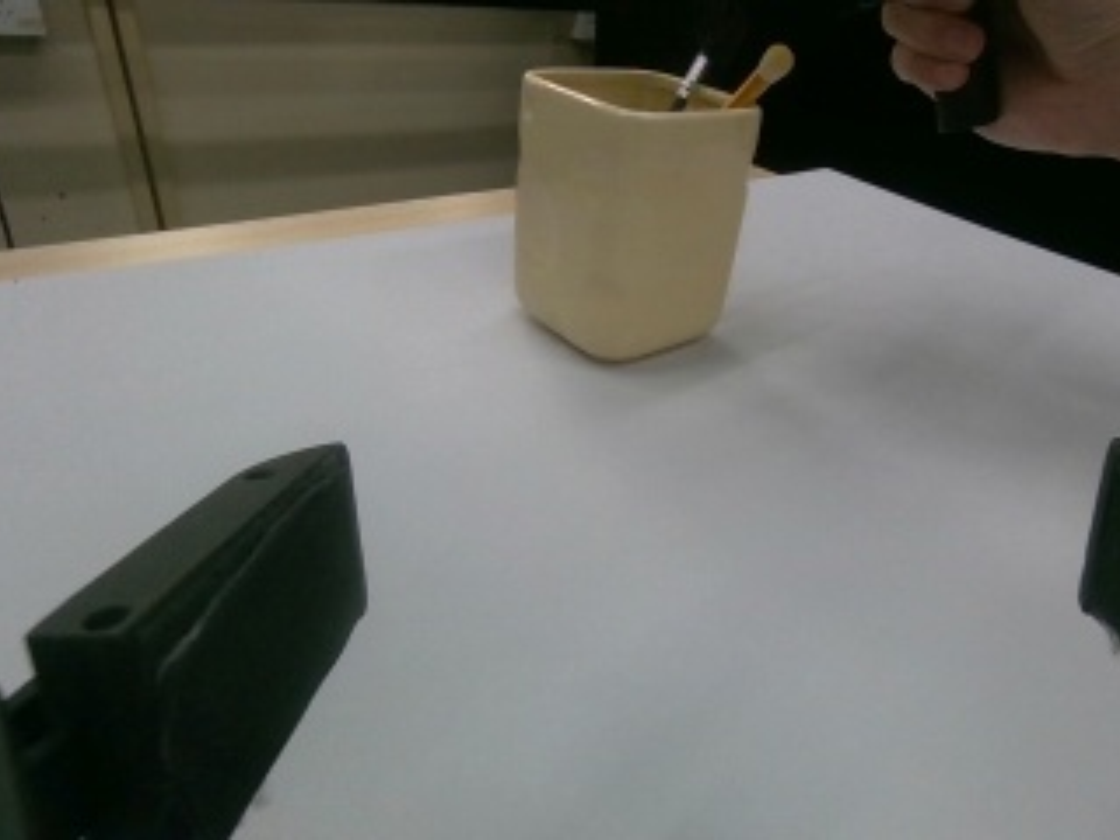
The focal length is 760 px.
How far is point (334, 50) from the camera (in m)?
1.409
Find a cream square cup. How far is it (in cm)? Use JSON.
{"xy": [635, 169], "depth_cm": 28.9}
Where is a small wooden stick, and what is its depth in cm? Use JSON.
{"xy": [775, 64], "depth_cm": 31.1}
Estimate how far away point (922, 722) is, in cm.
20.5
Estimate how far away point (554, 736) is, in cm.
18.8
